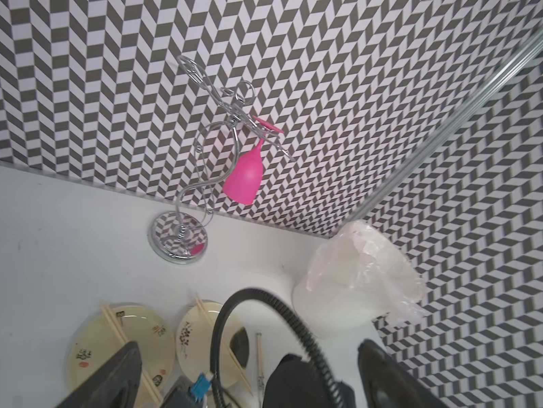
Input: Cropping away the half of the image without the part of the plate located at (x=95, y=346), which half would be kept, right or left?
Output: Left.
Input: When listing objects in order starting from the image's right edge, does the stick located at (x=199, y=302) come before or after the gripper?
Output: After.
Input: From the camera's view, if a tape measure were pulled out from the stick located at (x=199, y=302) to reach the gripper, which way would it extend, right or left?
Output: Right.
